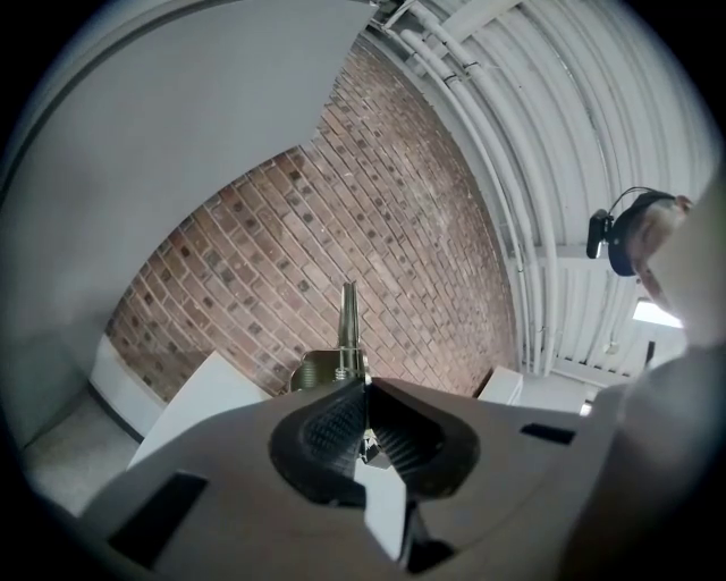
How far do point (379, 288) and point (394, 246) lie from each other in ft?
0.672

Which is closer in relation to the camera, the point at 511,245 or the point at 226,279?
the point at 226,279

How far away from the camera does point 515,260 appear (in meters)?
1.314

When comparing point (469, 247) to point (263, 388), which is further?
point (469, 247)

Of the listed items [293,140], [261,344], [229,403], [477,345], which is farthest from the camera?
[477,345]

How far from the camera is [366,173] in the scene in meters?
0.664

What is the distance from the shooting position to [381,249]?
28.79 inches

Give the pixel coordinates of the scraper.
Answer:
(346, 325)

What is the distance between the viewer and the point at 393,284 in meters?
0.774

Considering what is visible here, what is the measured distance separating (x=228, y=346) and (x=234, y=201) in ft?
1.682

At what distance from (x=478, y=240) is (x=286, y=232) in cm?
119.8

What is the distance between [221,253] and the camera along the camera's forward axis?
0.469m

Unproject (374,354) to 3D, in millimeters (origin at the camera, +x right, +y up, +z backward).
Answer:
(39, -293, -772)

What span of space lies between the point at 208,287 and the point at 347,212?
584 millimetres

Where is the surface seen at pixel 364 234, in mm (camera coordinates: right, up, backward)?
(-7, 241, -690)

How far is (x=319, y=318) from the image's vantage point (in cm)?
64.3

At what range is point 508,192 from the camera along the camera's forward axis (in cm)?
86.9

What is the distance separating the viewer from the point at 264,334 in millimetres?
556
